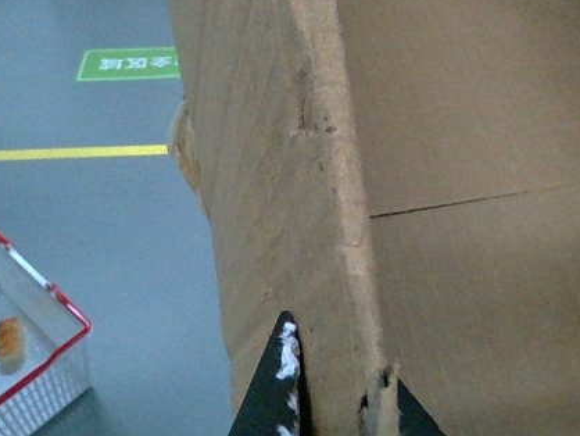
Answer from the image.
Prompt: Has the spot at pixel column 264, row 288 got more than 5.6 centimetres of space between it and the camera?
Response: yes

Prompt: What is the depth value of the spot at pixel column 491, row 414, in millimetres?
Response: 252 millimetres

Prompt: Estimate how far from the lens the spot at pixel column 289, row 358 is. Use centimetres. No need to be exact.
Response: 8 centimetres

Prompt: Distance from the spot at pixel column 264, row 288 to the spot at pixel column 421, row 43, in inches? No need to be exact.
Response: 10 inches

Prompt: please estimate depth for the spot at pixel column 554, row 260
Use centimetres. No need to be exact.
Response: 29 centimetres

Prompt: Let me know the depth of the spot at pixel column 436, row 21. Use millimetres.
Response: 335 millimetres

